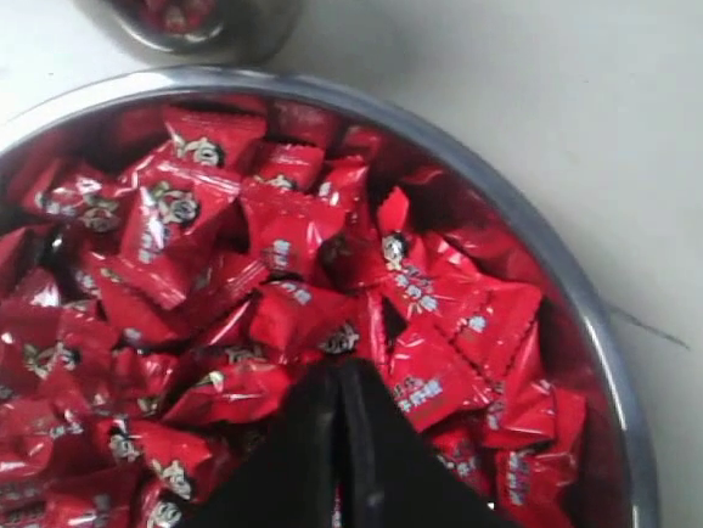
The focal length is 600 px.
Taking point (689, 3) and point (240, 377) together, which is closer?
point (240, 377)

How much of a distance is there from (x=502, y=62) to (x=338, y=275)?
92mm

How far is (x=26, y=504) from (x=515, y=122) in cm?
18.9

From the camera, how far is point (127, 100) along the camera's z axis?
6.84 inches

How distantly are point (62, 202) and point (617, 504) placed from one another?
0.17 meters

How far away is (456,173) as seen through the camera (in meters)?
0.16

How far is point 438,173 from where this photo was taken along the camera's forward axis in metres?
0.17

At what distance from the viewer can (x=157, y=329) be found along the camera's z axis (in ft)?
0.54

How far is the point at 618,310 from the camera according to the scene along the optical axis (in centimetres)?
19.2

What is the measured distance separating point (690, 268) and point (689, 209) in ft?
0.06

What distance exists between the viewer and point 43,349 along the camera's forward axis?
16.7cm

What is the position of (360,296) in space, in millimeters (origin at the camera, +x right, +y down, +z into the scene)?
(3, 10, 186)

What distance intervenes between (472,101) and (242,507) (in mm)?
166

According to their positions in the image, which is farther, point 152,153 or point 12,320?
point 152,153

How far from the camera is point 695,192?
19.4 centimetres

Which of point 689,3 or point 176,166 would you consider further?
point 689,3

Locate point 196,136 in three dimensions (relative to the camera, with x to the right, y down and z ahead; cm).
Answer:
(-4.7, -3.8, 17.9)

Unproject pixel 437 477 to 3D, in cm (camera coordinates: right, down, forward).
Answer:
(1.1, 2.7, 7.7)

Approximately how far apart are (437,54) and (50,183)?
131 mm

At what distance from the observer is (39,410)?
0.18 metres

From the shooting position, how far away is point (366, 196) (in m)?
0.19
